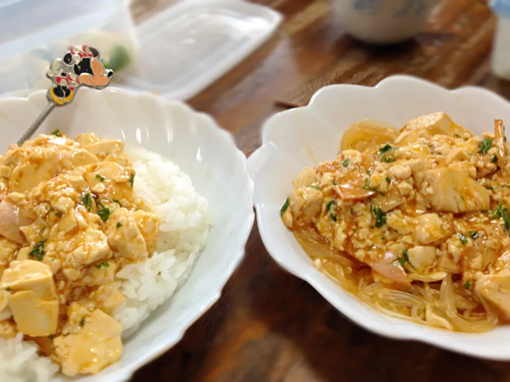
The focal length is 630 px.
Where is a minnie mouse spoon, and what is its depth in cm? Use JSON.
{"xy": [71, 80], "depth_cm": 31.5}
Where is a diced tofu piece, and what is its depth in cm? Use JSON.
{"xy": [90, 345], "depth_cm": 24.0}
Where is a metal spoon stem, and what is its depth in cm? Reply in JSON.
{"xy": [36, 123], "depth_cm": 31.2}
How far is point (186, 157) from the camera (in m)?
0.326
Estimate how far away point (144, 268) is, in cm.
26.7
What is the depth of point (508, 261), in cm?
26.0
